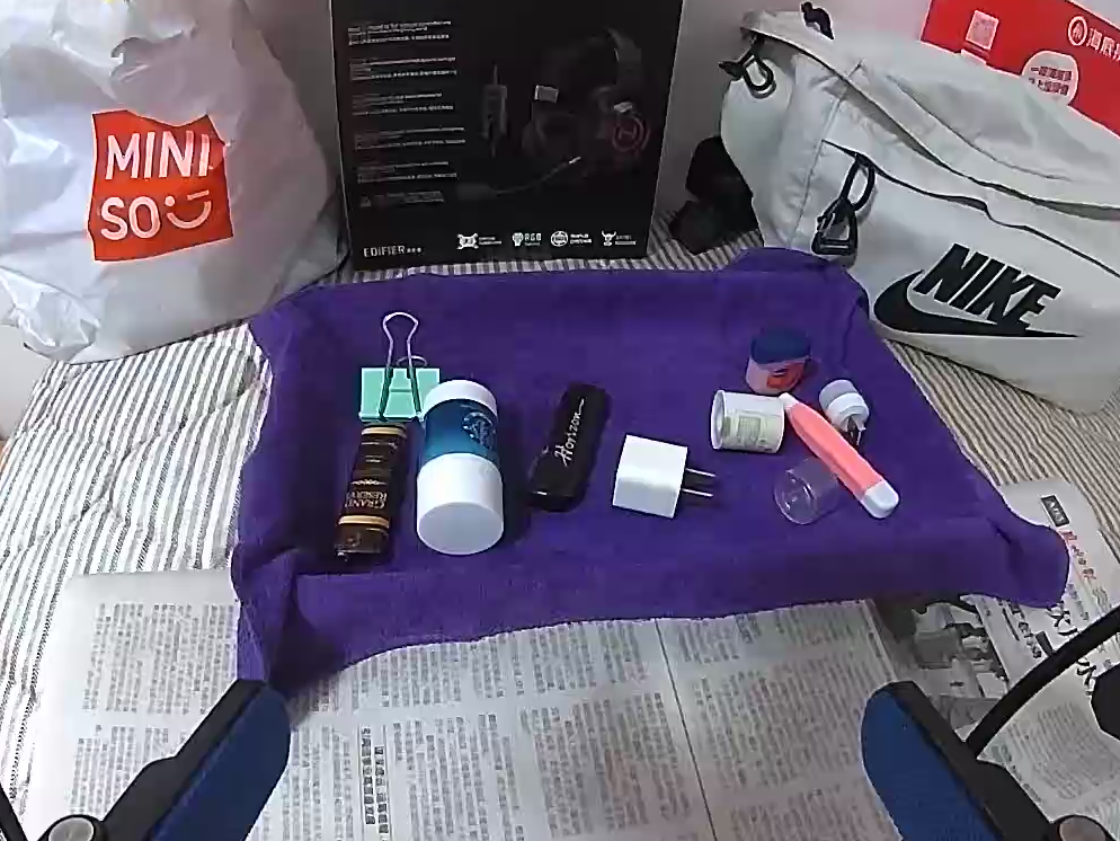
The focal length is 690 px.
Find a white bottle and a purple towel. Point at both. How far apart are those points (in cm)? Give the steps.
White bottle: at (459, 466), depth ≈ 28.1 cm
Purple towel: at (645, 564), depth ≈ 25.9 cm
Gap across the image ≈ 8.3 cm
Depth gap = 28.1 - 25.9 = 2.2 cm
Total distance = √(gap across the image² + depth gap²) = √(8.3² + 2.2²) = 8.6 cm
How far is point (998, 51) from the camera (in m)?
0.365
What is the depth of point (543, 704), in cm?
25.6
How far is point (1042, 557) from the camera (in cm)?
28.1
